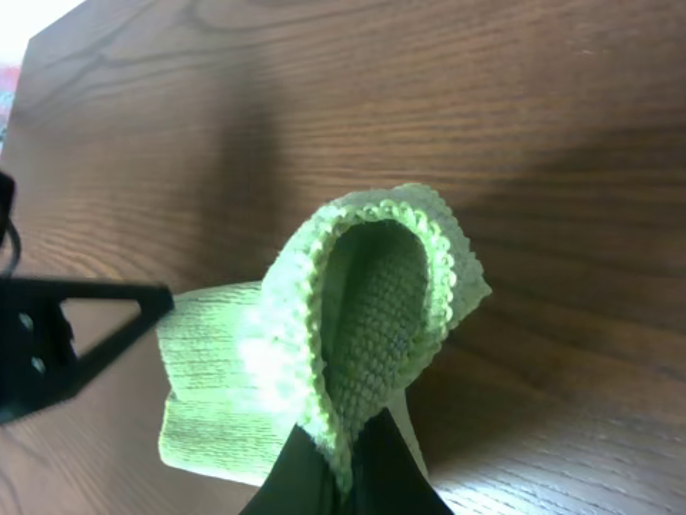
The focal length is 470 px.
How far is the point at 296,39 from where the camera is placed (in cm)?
30.7

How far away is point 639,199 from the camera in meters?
0.17

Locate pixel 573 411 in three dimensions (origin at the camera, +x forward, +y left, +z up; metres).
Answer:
(0.172, -0.085, -0.057)

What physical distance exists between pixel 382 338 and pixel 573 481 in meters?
0.13

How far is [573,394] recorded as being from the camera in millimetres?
173

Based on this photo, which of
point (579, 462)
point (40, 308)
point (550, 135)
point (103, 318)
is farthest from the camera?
point (103, 318)

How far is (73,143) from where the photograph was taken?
536 millimetres

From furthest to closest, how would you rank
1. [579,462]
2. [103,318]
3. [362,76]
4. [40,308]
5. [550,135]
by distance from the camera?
[103,318] > [362,76] > [40,308] > [550,135] > [579,462]

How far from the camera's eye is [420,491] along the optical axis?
6.2cm

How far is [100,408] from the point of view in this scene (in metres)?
0.39

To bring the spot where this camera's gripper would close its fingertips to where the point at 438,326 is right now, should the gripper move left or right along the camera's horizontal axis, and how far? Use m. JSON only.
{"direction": "right", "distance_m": 0.020}

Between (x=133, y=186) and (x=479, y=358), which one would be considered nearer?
(x=479, y=358)

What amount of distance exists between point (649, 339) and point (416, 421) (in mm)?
99

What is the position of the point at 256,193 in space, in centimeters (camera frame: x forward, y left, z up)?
(30.7, 5.7, 4.2)

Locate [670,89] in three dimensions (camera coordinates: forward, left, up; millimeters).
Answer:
(169, -120, 61)

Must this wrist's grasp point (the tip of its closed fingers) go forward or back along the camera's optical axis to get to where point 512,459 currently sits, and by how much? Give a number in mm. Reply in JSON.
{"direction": "forward", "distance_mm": 87}

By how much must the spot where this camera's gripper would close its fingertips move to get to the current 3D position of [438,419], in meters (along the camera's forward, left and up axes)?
(0.109, -0.043, -0.037)

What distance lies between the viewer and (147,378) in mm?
353

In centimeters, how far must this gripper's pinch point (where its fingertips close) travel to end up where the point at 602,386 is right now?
12.0

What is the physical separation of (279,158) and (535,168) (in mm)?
162

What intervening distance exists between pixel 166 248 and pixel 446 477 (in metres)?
0.27

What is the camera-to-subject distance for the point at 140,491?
33.5 cm

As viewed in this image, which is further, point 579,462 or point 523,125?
point 523,125

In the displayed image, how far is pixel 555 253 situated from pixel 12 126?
2.752 ft

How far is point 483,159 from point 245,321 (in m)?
0.14

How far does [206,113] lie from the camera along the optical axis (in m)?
0.36

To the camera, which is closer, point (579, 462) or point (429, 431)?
point (579, 462)
